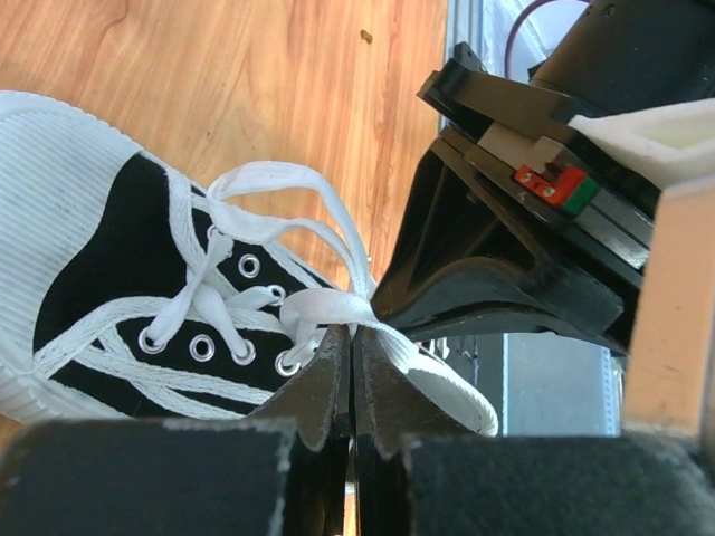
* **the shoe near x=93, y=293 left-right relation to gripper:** Left
